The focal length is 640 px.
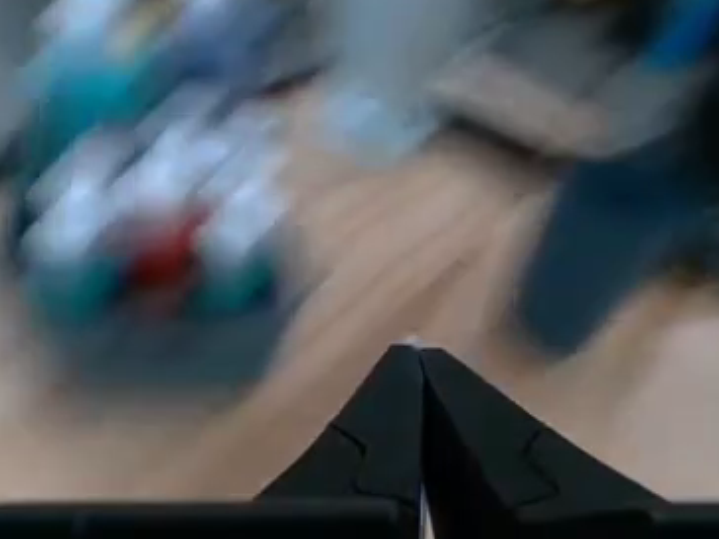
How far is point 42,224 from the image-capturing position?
0.898ft

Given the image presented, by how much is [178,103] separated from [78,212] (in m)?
0.105

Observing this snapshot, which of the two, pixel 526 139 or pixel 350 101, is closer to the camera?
pixel 350 101

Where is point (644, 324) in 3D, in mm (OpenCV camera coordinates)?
(214, 42, 477)

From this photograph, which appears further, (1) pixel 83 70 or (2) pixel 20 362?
(2) pixel 20 362

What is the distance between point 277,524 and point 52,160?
311 millimetres

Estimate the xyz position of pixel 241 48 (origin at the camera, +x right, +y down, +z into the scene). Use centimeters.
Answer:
(-6.6, -12.4, 35.8)

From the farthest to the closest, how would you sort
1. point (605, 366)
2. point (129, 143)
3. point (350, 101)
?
point (350, 101), point (605, 366), point (129, 143)

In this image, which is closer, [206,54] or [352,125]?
[206,54]

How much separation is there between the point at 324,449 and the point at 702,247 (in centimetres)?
54.4

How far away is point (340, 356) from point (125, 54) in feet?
0.670

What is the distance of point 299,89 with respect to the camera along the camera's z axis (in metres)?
0.641

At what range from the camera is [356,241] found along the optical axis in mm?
477

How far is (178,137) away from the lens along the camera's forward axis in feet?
1.137

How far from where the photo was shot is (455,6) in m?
0.487

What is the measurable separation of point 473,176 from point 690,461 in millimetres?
305

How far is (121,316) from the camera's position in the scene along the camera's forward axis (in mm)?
273

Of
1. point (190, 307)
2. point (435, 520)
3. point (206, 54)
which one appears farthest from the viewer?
point (206, 54)

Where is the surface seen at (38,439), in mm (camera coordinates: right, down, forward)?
(-152, 81, 301)

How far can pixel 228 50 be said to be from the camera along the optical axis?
353mm

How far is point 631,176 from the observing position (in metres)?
0.372

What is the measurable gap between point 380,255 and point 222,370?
0.608 ft

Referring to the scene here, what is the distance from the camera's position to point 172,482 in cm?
30.0
